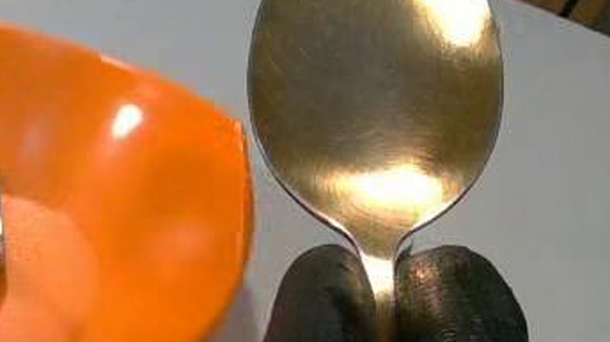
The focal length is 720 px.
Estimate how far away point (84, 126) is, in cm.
30.3
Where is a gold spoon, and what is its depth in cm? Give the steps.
Pixel: (375, 64)
Edge pixels: (250, 52), (483, 164)
Apparent size = sqrt((483 - 250)^2 + (164 - 52)^2) = 259 px
True size ≈ 4.3 cm
Depth = focal length * true size / apparent size = 720 * 4.3 / 259 = 12.0 cm
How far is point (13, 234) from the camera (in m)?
0.284
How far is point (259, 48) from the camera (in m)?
0.118
